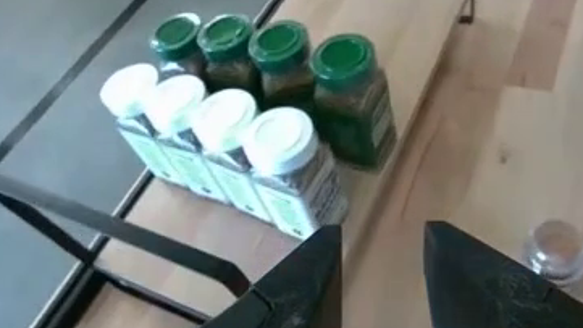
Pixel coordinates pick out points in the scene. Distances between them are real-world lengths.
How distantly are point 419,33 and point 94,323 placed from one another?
0.394 meters

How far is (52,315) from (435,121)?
0.376 meters

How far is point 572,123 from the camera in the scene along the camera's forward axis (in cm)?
44.4

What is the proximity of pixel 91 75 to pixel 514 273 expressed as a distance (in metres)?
2.203

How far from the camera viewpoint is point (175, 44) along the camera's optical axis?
0.406 meters

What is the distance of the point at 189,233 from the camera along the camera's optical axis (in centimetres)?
43.4

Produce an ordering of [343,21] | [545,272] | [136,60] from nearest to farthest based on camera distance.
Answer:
[545,272]
[343,21]
[136,60]

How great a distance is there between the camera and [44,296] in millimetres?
1494

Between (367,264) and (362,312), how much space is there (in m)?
0.040

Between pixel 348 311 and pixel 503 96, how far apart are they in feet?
0.822

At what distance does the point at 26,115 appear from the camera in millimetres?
2041

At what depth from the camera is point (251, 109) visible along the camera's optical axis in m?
0.341

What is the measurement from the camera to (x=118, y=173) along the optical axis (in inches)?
67.19

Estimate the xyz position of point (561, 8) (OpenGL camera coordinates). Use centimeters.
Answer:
(28.6, 16.4, -52.9)

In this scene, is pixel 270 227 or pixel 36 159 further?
pixel 36 159

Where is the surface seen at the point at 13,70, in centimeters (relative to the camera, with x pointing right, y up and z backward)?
(-115.8, 39.3, -226.1)

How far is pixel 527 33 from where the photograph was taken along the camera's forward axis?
0.522m

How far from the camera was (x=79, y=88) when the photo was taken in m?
2.058

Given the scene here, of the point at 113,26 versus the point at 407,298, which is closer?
the point at 407,298

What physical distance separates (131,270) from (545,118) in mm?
377

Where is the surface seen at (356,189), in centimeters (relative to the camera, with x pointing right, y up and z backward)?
(5.2, -2.0, -41.0)

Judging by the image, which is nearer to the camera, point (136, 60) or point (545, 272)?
point (545, 272)

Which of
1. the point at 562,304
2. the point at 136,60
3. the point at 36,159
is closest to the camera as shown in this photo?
the point at 562,304
